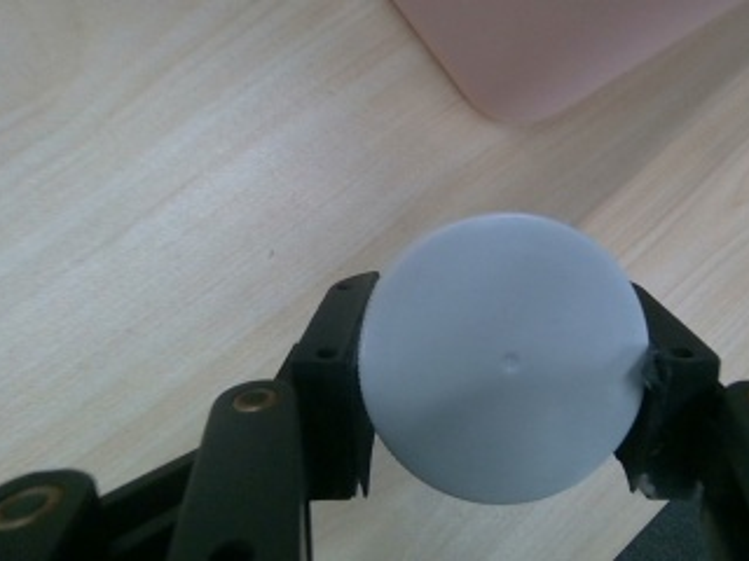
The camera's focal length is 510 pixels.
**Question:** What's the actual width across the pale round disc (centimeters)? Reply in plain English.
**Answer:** I'd say 4.4cm.

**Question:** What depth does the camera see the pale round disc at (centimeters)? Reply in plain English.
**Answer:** I'd estimate 7.5cm.

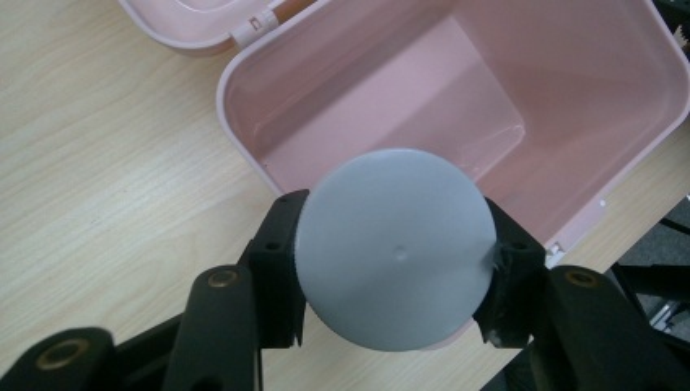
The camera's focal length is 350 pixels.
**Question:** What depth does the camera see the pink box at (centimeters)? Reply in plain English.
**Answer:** I'd estimate 28.2cm.

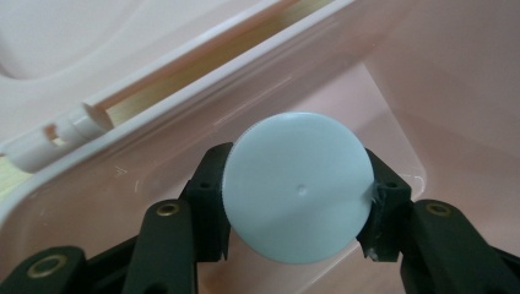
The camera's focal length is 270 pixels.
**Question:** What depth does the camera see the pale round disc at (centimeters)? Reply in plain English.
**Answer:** I'd estimate 7.6cm.

